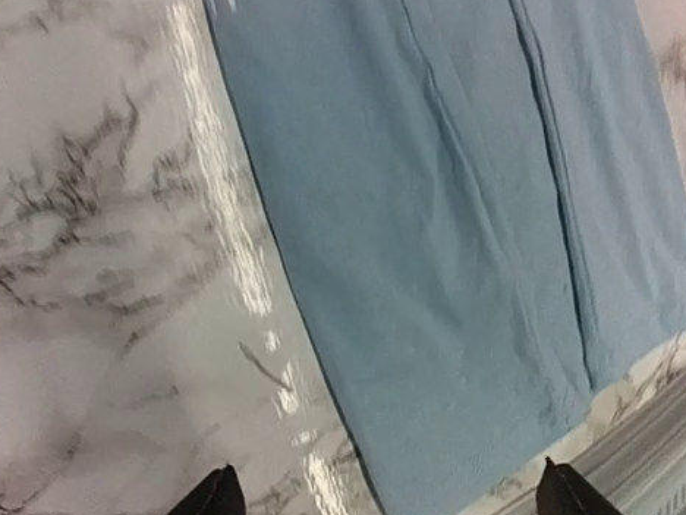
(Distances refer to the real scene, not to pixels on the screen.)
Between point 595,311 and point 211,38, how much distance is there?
232 millimetres

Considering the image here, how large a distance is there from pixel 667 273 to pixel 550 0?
0.602ft

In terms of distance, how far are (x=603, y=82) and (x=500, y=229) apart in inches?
4.69

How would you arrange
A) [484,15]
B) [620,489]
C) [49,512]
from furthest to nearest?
[620,489] > [484,15] > [49,512]

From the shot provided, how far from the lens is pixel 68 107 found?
0.161 metres

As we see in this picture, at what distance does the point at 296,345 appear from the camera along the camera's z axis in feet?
0.629

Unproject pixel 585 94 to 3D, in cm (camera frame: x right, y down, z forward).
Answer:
(13.4, -9.0, 24.1)

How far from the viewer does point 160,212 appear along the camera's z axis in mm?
174

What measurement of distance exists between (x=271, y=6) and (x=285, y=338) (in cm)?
13.4

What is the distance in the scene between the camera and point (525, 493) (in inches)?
9.13

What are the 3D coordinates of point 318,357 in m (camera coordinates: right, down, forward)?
(-0.010, 0.039, 0.194)

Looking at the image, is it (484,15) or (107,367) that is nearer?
(107,367)

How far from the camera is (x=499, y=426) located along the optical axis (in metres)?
0.224

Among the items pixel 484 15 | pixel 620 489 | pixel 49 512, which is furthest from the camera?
pixel 620 489

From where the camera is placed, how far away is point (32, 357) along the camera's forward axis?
0.520 feet

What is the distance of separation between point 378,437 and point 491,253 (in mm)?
97

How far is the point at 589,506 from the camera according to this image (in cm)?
7.0

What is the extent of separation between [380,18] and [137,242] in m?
0.137

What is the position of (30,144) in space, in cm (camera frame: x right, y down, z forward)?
(-11.8, -4.0, 15.7)

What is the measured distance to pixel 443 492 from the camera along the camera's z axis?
0.215m

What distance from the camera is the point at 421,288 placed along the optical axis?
208 millimetres

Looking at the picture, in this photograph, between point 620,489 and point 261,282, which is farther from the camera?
point 620,489

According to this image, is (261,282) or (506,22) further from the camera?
(506,22)
